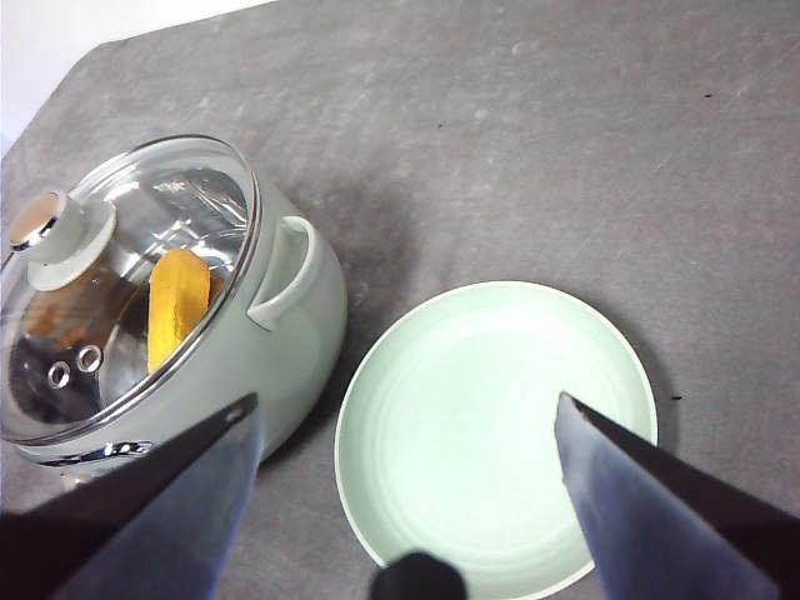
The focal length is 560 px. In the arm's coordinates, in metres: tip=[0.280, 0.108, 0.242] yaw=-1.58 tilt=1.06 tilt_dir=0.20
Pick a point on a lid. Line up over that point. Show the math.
Lid: at (90, 243)
Going straight down, the gripper lands at: (549, 584)
Error right in the picture: about -0.260 m
Error up in the picture: about 0.203 m
Picture right, in the arm's axes = (cos(yaw), sin(yaw)) = (cos(-1.58), sin(-1.58)) = (-0.009, -1.000)
Picture up, in the arm's axes = (-sin(yaw), cos(yaw)) = (1.000, -0.009)
Move = error right * picture right + error up * picture up = -0.260 * (-0.009, -1.000) + 0.203 * (1.000, -0.009) = (0.205, 0.258) m
Goal = tip + move = (0.280, 0.108) + (0.205, 0.258) = (0.485, 0.366) m
Distance to move = sqrt(0.205^2 + 0.258^2) = 0.330 m
Lined up before moving (within 0.02 m)? 0.330 >= 0.02, so no
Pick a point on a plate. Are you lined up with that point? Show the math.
Plate: at (448, 465)
Going straight down, the gripper lands at: (549, 584)
Error right in the picture: about -0.056 m
Error up in the picture: about 0.073 m
Picture right, in the arm's axes = (cos(yaw), sin(yaw)) = (cos(-1.58), sin(-1.58)) = (-0.009, -1.000)
Picture up, in the arm's axes = (-sin(yaw), cos(yaw)) = (1.000, -0.009)
Move = error right * picture right + error up * picture up = -0.056 * (-0.009, -1.000) + 0.073 * (1.000, -0.009) = (0.074, 0.055) m
Goal = tip + move = (0.280, 0.108) + (0.074, 0.055) = (0.354, 0.163) m
Distance to move = sqrt(0.074^2 + 0.055^2) = 0.092 m
Lined up (within 0.02 m)? 0.092 >= 0.02, so no
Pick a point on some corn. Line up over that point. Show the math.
Corn: at (179, 278)
Going straight down, the gripper lands at: (549, 584)
Error right in the picture: about -0.244 m
Error up in the picture: about 0.220 m
Picture right, in the arm's axes = (cos(yaw), sin(yaw)) = (cos(-1.58), sin(-1.58)) = (-0.009, -1.000)
Picture up, in the arm's axes = (-sin(yaw), cos(yaw)) = (1.000, -0.009)
Move = error right * picture right + error up * picture up = -0.244 * (-0.009, -1.000) + 0.220 * (1.000, -0.009) = (0.222, 0.242) m
Goal = tip + move = (0.280, 0.108) + (0.222, 0.242) = (0.502, 0.350) m
Distance to move = sqrt(0.222^2 + 0.242^2) = 0.328 m
Lined up before moving (within 0.02 m)? 0.328 >= 0.02, so no
